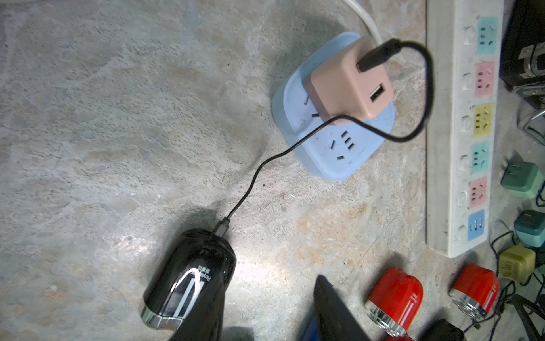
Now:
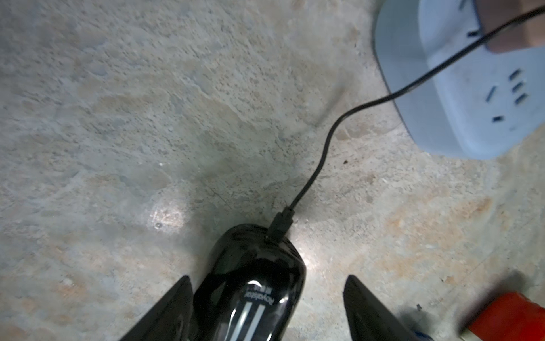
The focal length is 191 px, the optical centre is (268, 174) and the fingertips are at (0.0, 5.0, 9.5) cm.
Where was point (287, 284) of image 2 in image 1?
[220, 267]
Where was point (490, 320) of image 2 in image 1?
[379, 290]
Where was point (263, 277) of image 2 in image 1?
[204, 262]
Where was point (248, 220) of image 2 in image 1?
[197, 228]
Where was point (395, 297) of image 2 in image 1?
[312, 279]
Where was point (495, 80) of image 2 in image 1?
[333, 137]
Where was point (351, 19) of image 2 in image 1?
[257, 100]
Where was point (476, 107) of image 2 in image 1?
[325, 152]
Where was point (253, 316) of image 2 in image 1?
[195, 289]
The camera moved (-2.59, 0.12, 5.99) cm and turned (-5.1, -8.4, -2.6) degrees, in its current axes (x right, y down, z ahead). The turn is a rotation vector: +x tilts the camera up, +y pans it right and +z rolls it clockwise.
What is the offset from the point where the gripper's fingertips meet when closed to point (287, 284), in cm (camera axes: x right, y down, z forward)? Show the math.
Same point in image 1: (220, 267)
Lens distortion: small
With the camera's turn undone = (220, 267) rotated by (5.1, 8.4, 2.6) degrees = (247, 243)
Parallax in y = 243 − 284 = -41 px
Pixels from centre = 243 − 174 = 69 px
Depth = (focal length × move down − pixels from centre × move ahead) / parallax = (191 × 0.12 − 69 × 5.99) / (-41) = (22.92 − 413.31) / (-41) = -390.39 / (-41) = 9.5 cm
Right of the camera ≈ 0.9 cm
Down from the camera ≈ 5.1 cm
From the fingertips = (right, down, depth) − fingertips = (0.9, 5.1, 9.5) − (0.0, 5.0, 9.5) = (0.9, 0.1, 0.0) cm
Between the fingers? yes
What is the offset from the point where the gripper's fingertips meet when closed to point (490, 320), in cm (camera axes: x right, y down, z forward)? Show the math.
Same point in image 1: (379, 290)
Lens distortion: small
With the camera's turn undone = (379, 290) rotated by (5.1, 8.4, 2.6) degrees = (407, 284)
Parallax in x = 407 − 490 = -83 px
Pixels from centre = 407 − 268 = 139 px
Depth = (focal length × move right − pixels from centre × move ahead) / parallax = (191 × (-2.59) − 139 × 5.99) / (-83) = (-494.69 − 832.61) / (-83) = -1327.3 / (-83) = 16.0 cm
Right of the camera ≈ 18.7 cm
Down from the camera ≈ 11.5 cm
From the fingertips = (right, down, depth) − fingertips = (18.7, 11.5, 16.0) − (0.0, 5.0, 9.5) = (18.7, 6.5, 6.5) cm
Between the fingers? no
